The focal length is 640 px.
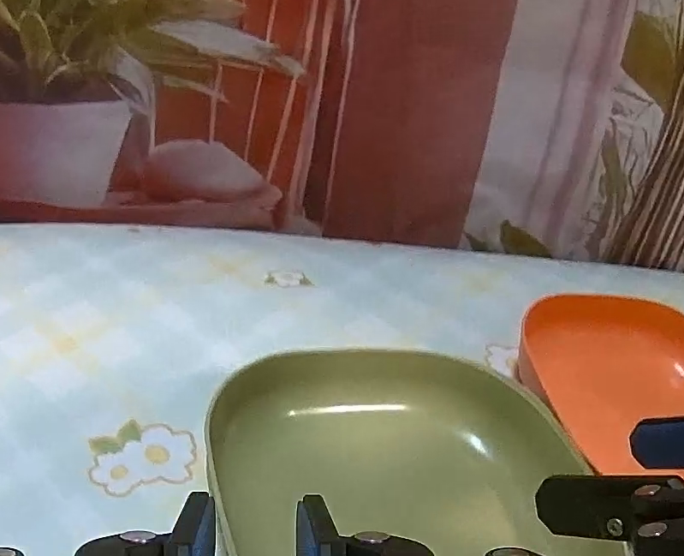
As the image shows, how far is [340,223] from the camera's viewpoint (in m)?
0.508

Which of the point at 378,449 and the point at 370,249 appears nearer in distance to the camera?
the point at 378,449

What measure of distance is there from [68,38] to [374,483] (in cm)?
35.0

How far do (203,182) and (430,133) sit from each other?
0.562ft

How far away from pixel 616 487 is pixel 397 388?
0.116 meters

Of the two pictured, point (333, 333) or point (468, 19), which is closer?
point (333, 333)

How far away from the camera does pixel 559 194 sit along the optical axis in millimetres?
498

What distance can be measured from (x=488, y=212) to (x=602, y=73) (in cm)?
14.6

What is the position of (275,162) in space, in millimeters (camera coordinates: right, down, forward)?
(-48, -86, 470)

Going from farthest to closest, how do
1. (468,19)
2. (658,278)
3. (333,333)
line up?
(658,278), (468,19), (333,333)

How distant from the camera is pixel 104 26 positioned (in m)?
0.391

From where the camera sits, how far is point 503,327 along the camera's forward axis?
36.4 centimetres

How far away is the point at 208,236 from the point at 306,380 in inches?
7.05

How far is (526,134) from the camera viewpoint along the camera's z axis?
46.7cm

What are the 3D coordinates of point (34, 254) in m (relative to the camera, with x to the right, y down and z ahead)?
(-0.185, -0.018, 0.359)

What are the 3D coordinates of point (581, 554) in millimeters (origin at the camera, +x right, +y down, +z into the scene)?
(85, 90, 194)

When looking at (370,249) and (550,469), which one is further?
(370,249)

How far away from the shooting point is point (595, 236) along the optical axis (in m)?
0.523

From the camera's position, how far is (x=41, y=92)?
40.9 centimetres

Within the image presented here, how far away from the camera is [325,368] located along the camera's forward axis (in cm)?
25.6

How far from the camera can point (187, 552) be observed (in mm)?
101

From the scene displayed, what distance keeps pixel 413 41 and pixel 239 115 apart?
133 mm

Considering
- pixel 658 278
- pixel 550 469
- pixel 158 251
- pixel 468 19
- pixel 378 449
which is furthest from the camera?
pixel 658 278
